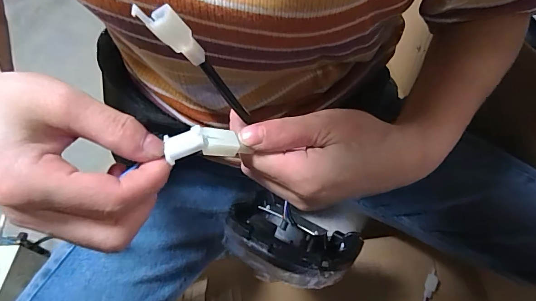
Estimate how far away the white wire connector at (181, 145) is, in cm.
17.7
